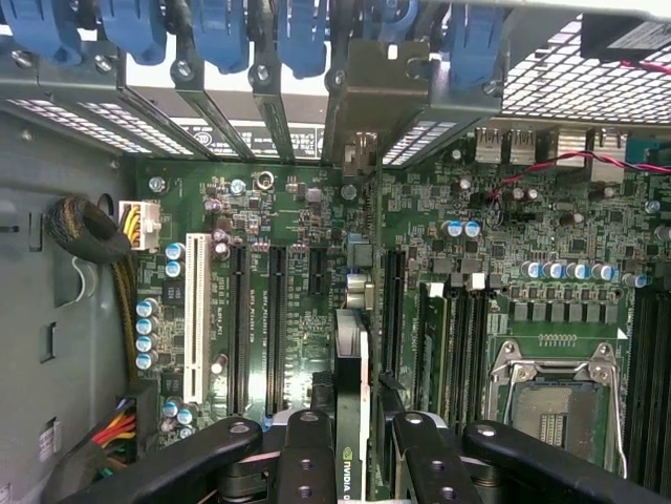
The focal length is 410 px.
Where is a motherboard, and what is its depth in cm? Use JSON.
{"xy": [497, 289], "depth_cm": 21.4}
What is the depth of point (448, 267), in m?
0.22
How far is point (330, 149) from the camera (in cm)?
18.1
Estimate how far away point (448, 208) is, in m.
0.22
